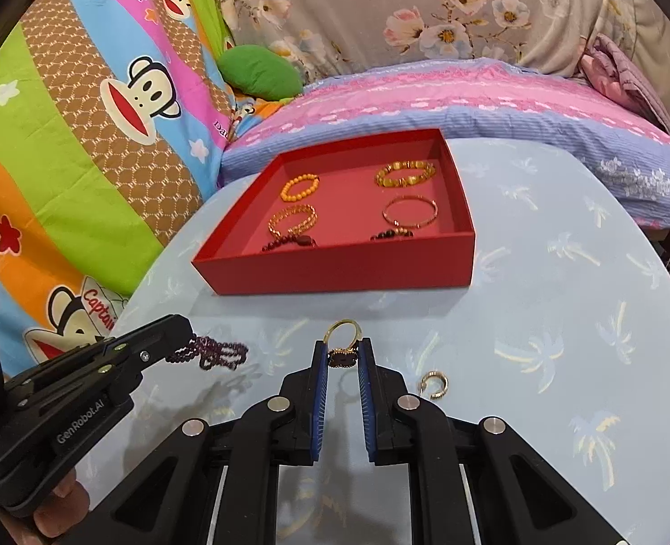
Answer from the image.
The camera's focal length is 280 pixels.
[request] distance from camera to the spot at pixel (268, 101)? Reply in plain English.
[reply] The range from the camera to the spot at pixel (268, 101) is 84.4cm.
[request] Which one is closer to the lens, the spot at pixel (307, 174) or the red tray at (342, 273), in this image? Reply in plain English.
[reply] For the spot at pixel (307, 174) versus the red tray at (342, 273), closer to the camera is the red tray at (342, 273).
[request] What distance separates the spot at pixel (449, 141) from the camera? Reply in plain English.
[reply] The spot at pixel (449, 141) sits 38.6cm from the camera.
